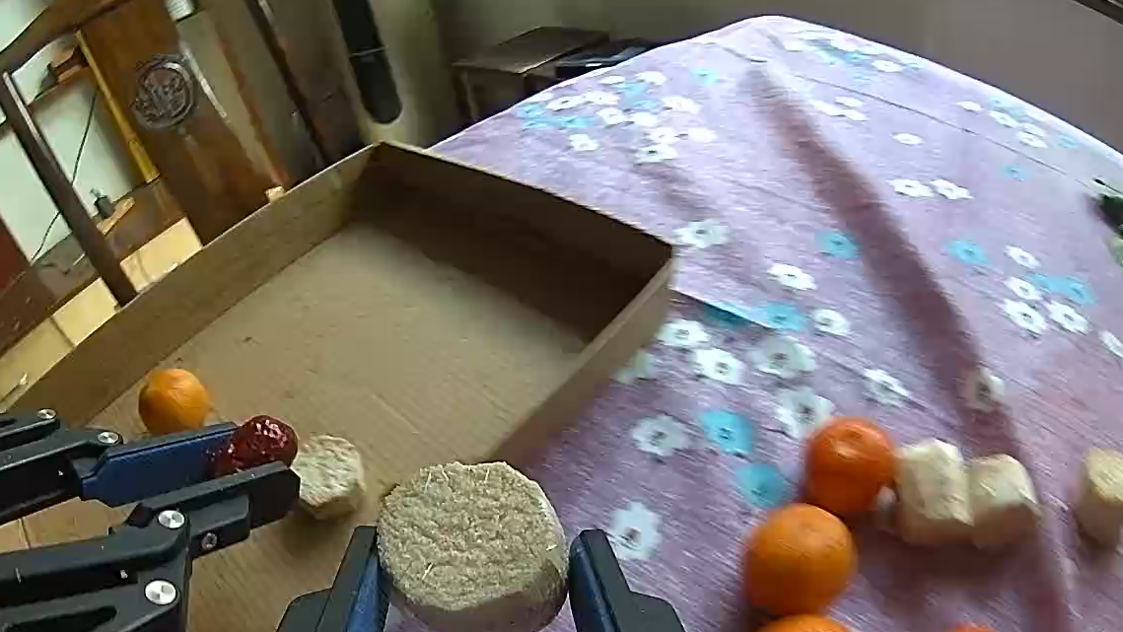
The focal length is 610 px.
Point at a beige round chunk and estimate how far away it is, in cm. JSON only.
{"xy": [474, 558], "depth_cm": 10.4}
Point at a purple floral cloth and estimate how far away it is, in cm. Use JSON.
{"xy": [890, 238], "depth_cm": 24.7}
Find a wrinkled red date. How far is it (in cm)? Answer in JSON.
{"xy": [261, 443], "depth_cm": 18.1}
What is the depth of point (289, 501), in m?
0.177
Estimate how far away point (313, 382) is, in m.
0.270
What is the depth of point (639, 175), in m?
0.348
